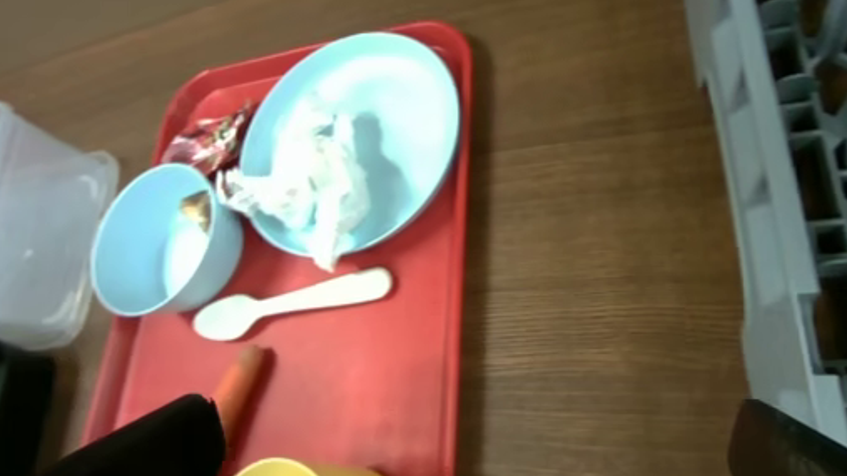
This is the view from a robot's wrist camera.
Operator: The candy wrapper at (202, 146) sideways from the fingers: how far?
[A] 23.2 cm right [B] 23.2 cm left
Robot: B
Operator: To get the tool pointing straight at the plate at (381, 75), which way do I go and by how much?
[A] 7.3 cm right, then 0.1 cm up [B] 7.3 cm left, then 0.1 cm up
Robot: B
Operator: Please say distance from gripper finger tip until the spoon at (226, 319).
[A] 104.5 cm [B] 35.0 cm [C] 50.4 cm [D] 72.6 cm
Robot: B
